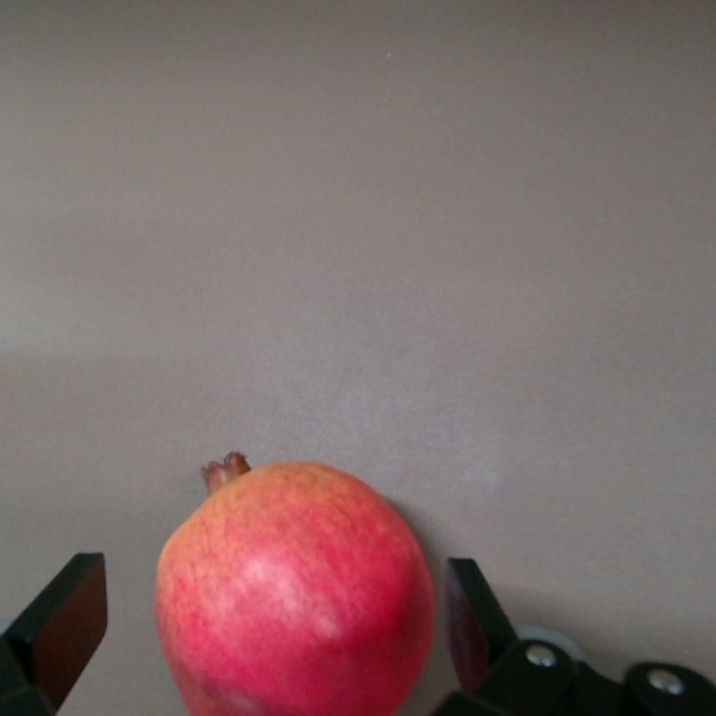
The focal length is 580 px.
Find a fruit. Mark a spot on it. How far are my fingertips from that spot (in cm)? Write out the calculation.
Where the fingertips would meet: at (280, 570), depth ≈ 16.4 cm
Fruit: at (296, 589), depth ≈ 13.7 cm
Forward = object depth − fingertip depth = 13.7 − 16.4 = -2.7 cm
Right of the fingertips ≈ 0.5 cm
Down from the fingertips ≈ -0.5 cm
Straight-line distance = √(forward² + right² + down²) = √((-2.7)² + 0.5² + (-0.5)²) = 2.8 cm
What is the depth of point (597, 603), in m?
0.178
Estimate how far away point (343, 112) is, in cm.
25.9
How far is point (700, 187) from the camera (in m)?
0.203
